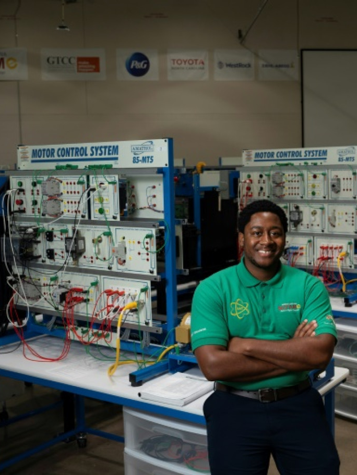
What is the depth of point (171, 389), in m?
2.986
